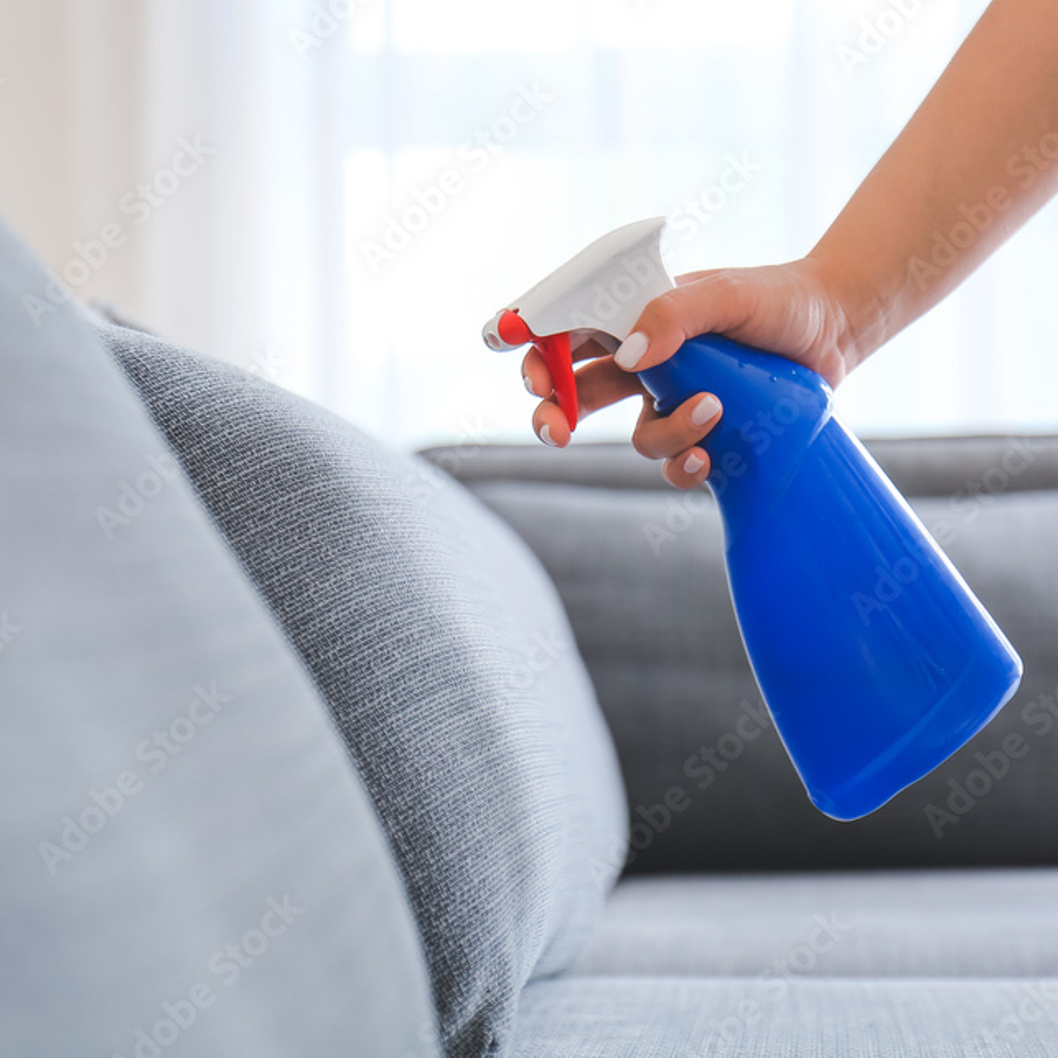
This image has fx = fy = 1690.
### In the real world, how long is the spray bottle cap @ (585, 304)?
8.9 cm

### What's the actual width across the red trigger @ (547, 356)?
1.3 cm

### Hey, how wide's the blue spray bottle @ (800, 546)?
8.2 cm

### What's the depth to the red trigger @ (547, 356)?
72.7 cm

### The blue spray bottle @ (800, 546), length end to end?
26.6 cm

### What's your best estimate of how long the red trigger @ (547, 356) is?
5.2 cm

